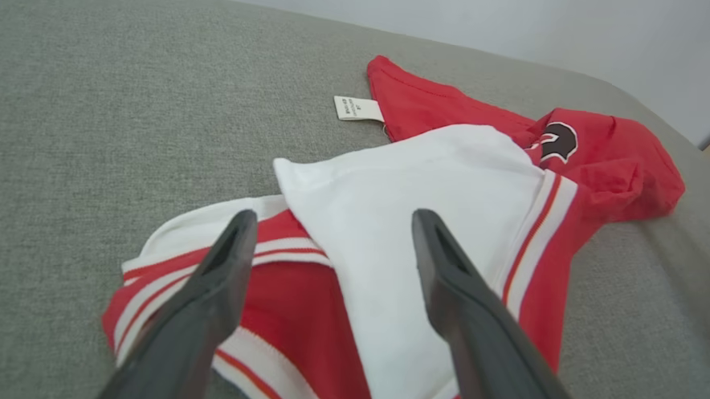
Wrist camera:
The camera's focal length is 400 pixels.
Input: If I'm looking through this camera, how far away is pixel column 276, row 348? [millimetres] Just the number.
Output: 137
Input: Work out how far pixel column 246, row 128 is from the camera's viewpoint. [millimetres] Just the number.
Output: 211
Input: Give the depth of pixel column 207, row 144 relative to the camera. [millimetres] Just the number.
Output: 193
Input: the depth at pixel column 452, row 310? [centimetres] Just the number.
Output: 8.1
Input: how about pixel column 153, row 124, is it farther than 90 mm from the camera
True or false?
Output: true
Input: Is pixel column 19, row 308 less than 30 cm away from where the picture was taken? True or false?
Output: true
